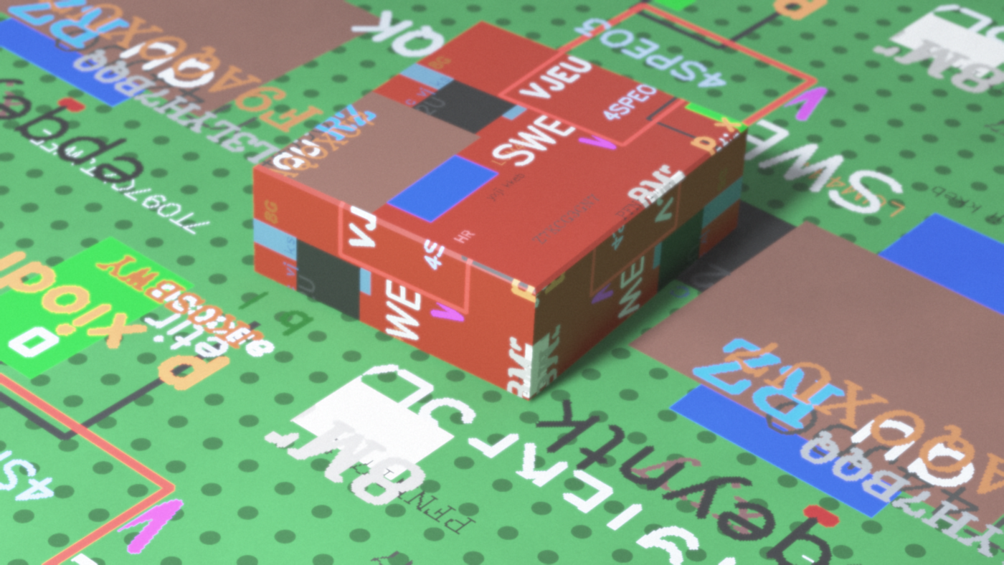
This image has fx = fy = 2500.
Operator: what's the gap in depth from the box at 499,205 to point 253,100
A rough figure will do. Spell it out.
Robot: eighty-four millimetres
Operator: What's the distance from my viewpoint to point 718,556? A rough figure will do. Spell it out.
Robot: four hundred seventy-five millimetres
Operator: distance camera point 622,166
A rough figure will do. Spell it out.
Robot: five hundred thirty-three millimetres
